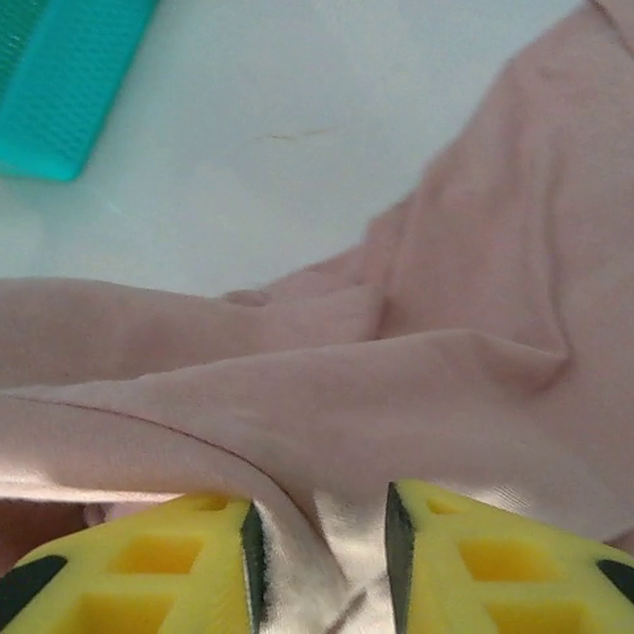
<question>In order to align with the cloth near 525,344, should the arm translate left or right?</question>
<answer>Right</answer>
<question>find the forward offset of the cloth near 525,344 from the fingertips along the tool axis</question>
<answer>~16.2 cm</answer>
